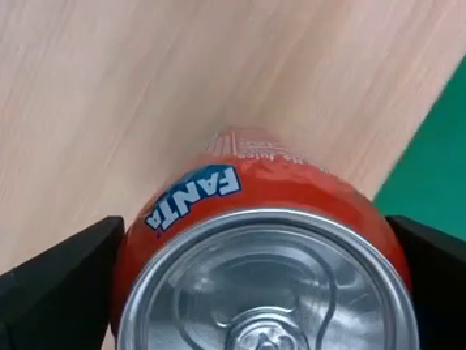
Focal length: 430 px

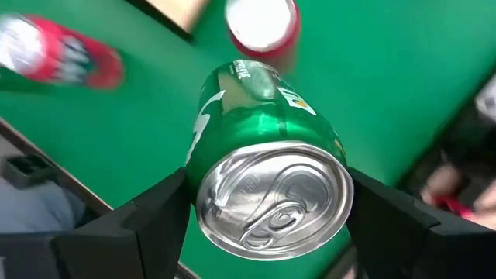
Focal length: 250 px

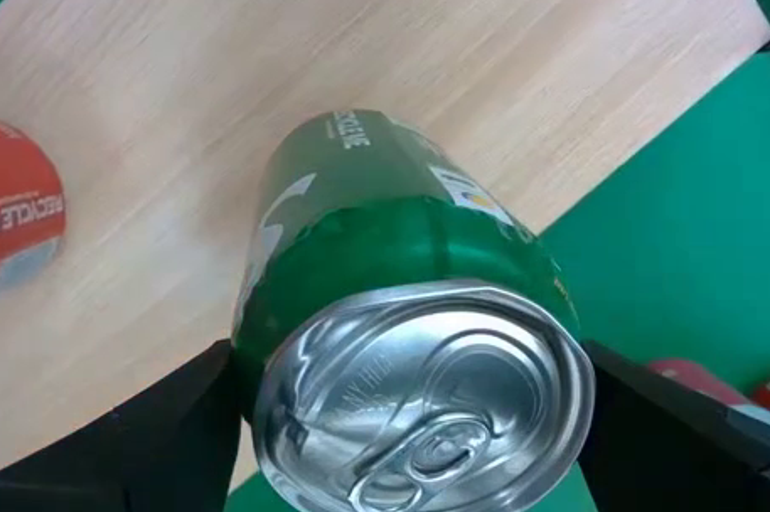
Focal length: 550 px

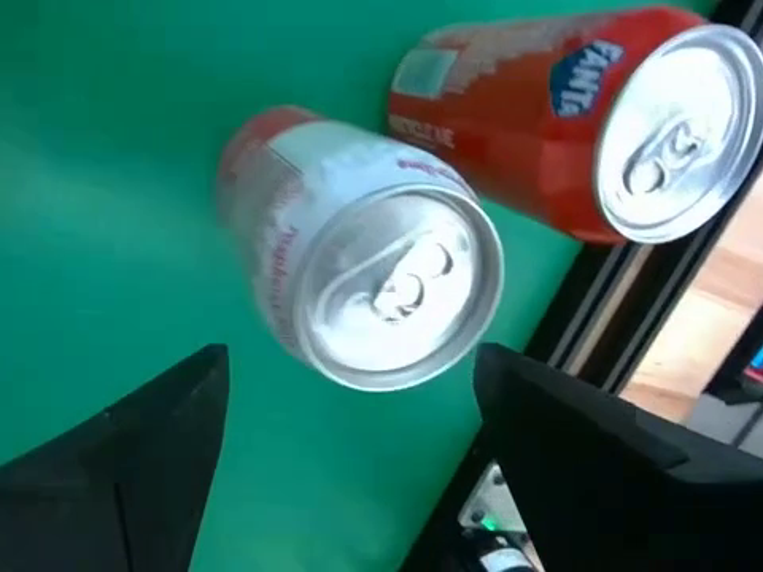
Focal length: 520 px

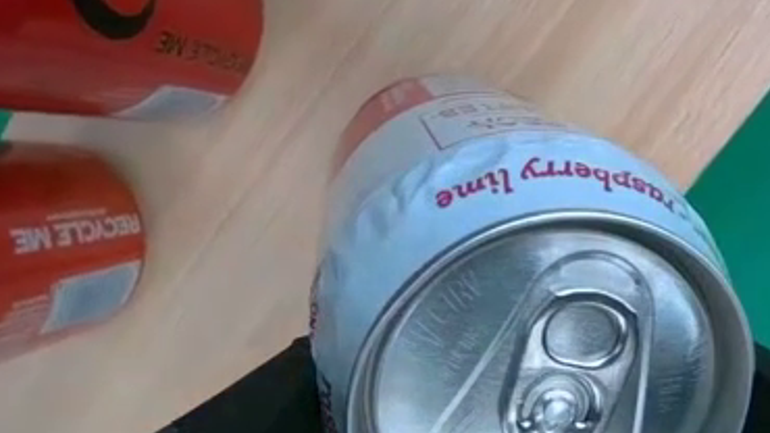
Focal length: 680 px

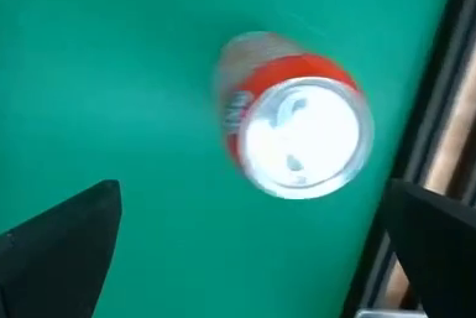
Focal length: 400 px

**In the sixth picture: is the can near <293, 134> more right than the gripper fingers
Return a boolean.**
true

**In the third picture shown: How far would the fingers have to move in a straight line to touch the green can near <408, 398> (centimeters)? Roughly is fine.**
2

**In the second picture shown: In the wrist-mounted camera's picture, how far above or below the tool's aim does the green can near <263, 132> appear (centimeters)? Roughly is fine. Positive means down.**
-3

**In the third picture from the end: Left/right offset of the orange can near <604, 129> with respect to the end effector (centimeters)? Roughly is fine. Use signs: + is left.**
-6

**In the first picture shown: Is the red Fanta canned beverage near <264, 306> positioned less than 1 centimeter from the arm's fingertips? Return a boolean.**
false

